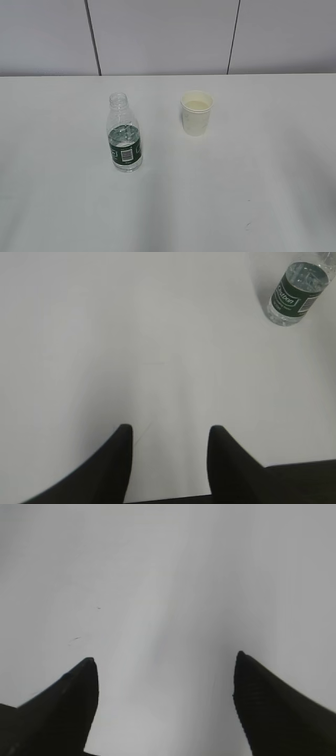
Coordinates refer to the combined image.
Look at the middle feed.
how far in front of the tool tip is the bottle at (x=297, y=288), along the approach About 29.1 cm.
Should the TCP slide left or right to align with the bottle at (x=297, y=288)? Right.
